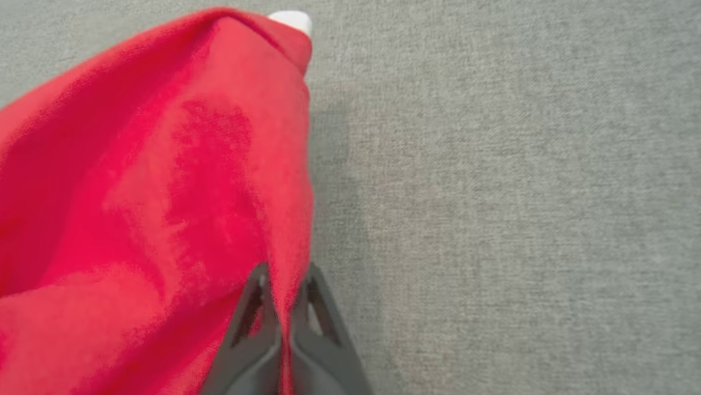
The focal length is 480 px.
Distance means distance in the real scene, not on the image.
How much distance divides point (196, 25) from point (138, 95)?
0.022 m

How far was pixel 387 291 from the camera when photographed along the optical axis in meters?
0.141

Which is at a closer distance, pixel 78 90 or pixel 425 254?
pixel 78 90

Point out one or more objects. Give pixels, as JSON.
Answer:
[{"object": "garment", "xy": [85, 297]}]

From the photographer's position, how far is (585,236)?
0.142 meters

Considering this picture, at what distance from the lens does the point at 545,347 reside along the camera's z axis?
13.0 cm

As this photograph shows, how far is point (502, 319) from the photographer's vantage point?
5.28 inches

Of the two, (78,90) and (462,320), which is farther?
(462,320)

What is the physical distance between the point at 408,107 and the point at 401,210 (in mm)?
39

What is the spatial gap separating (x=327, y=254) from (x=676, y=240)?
0.093 meters

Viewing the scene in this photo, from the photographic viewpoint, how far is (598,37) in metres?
0.175

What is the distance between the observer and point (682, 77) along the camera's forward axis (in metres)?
0.163

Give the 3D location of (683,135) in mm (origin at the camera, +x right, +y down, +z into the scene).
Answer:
(95, -17, 154)

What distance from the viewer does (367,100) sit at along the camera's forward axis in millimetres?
175

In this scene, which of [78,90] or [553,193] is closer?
[78,90]

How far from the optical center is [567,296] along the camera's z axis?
135 millimetres

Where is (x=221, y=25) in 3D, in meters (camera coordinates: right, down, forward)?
(-0.031, -0.041, 0.113)

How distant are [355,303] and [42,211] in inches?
3.55
